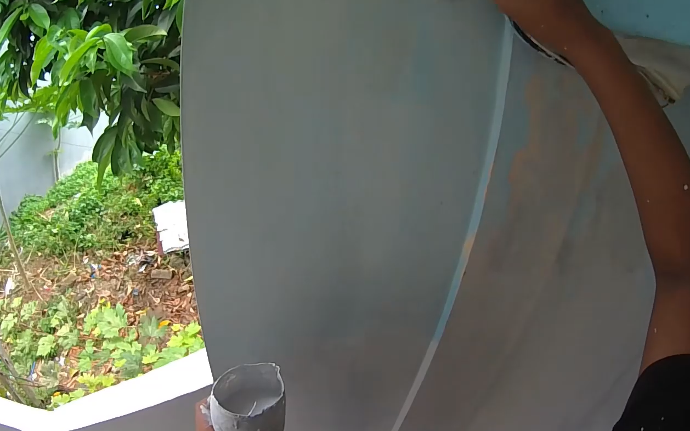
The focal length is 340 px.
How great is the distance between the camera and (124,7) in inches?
44.63

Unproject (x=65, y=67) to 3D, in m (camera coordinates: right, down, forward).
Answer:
(-0.903, -0.514, 0.748)

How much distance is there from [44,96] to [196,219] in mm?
2965

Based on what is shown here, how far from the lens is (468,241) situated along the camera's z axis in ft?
1.688

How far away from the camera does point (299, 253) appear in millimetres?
463

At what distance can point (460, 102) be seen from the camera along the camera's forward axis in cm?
41.7

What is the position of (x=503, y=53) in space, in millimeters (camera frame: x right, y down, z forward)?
(222, -224, 391)

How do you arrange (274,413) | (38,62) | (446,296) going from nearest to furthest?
(274,413) < (446,296) < (38,62)

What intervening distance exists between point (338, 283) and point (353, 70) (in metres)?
0.305

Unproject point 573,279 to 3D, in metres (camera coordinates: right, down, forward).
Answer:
(0.530, 0.138, 0.636)

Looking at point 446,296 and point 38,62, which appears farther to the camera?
point 38,62

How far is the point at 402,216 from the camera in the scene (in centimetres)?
47.4

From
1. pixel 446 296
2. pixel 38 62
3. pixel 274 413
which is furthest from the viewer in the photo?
pixel 38 62

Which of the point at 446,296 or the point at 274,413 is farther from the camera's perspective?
the point at 446,296

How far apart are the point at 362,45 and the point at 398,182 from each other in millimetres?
183

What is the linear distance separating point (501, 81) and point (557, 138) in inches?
6.17

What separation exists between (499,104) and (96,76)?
131.3 cm

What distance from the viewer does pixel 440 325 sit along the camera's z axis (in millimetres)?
591

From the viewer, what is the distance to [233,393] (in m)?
0.347

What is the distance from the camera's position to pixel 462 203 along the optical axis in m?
0.493

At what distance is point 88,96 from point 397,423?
58.23 inches

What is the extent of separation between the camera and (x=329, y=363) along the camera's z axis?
1.935ft

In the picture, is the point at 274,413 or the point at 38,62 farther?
the point at 38,62
